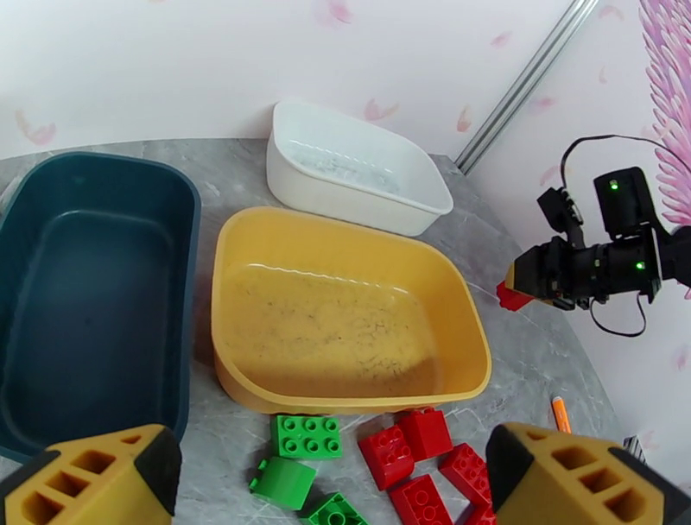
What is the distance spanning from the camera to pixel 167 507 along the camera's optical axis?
0.251ft

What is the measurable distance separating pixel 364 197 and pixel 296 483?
0.946 feet

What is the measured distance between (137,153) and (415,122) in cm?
44.9

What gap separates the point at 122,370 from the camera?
0.221 metres

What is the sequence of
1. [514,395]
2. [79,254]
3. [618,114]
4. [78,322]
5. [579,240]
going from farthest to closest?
[618,114], [514,395], [579,240], [79,254], [78,322]

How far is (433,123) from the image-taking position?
1.994 feet

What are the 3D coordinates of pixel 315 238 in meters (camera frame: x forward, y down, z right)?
(0.324, -0.029, -0.017)

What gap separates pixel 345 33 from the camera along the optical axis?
0.377m

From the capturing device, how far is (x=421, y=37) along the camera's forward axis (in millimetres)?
425

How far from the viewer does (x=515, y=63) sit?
1.776 feet

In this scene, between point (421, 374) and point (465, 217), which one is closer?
point (421, 374)

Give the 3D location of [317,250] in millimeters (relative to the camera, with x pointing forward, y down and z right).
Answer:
(335, -19, -16)

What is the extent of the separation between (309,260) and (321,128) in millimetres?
228

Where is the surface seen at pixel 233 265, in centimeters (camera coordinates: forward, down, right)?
(31.4, -0.5, -9.0)

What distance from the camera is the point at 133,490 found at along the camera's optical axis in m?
0.062

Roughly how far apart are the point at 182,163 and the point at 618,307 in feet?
2.399

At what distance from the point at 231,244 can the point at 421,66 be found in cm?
40.9

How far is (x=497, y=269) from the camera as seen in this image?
53.6 centimetres

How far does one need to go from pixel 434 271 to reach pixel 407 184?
199 millimetres

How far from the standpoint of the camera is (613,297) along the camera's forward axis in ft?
1.669

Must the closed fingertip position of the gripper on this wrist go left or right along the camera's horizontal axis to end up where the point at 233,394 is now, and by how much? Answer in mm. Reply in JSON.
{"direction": "left", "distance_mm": 73}

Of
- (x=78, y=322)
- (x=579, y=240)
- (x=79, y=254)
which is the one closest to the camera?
(x=78, y=322)

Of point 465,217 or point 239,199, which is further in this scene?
point 465,217

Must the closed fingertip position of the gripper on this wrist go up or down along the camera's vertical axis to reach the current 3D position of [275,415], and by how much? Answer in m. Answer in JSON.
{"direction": "down", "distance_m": 0.061}

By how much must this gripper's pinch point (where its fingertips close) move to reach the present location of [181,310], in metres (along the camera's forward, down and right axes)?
(0.124, -0.024, -0.099)

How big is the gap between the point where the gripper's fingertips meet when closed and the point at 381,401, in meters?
0.148
